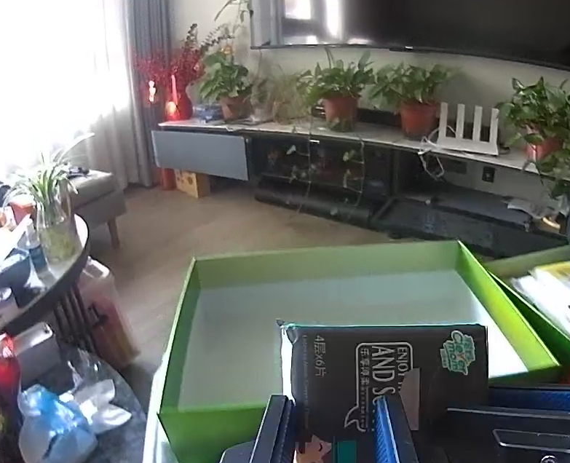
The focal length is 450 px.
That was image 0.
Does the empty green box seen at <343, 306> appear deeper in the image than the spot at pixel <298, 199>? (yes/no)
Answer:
no
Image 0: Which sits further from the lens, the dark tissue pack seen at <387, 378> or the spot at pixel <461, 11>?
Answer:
My answer is the spot at pixel <461, 11>.
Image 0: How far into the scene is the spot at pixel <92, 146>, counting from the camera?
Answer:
227 centimeters, roughly.
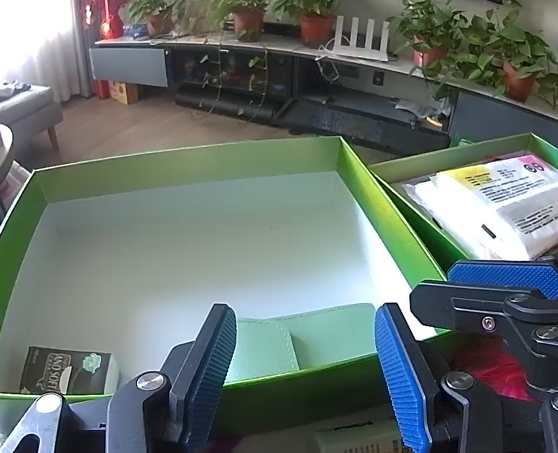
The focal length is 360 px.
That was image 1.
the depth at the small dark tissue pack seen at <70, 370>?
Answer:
18 centimeters or so.
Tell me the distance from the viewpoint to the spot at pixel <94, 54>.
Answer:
The spot at pixel <94, 54> sits about 177 centimeters away.
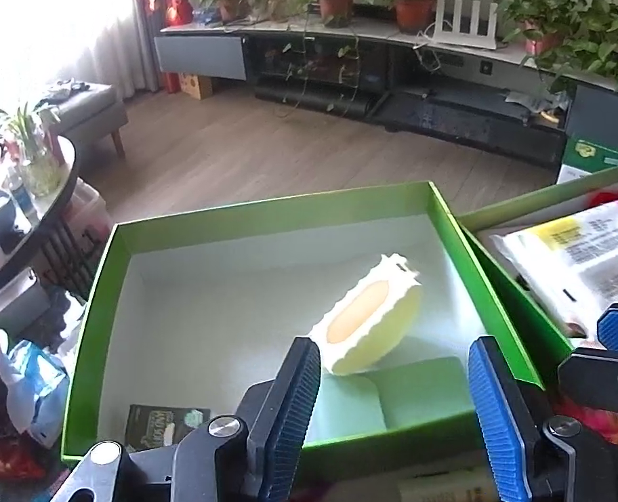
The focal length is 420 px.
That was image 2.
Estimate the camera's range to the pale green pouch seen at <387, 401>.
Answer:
Maybe 24 centimeters.
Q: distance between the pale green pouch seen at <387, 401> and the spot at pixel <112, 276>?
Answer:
Around 22 centimeters.
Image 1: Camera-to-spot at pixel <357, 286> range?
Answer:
Looks like 25 centimeters.
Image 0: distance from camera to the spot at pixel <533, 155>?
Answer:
Around 129 centimeters.
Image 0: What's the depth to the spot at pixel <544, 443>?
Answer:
It's about 9 centimeters away.
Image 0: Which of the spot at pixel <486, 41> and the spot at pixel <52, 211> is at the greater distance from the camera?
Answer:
It would be the spot at pixel <486, 41>.
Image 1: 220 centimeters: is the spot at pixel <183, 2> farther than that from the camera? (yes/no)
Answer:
no
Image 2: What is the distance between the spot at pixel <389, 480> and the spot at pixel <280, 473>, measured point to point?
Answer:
Estimated: 17 centimeters.
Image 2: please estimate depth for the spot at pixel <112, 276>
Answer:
Depth: 30 centimeters.
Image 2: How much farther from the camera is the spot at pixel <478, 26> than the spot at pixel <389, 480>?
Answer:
Depth difference is 100 centimeters.
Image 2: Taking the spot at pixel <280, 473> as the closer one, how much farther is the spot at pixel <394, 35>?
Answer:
The spot at pixel <394, 35> sits 123 centimeters further back.
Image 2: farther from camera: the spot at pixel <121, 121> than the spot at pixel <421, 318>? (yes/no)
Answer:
yes
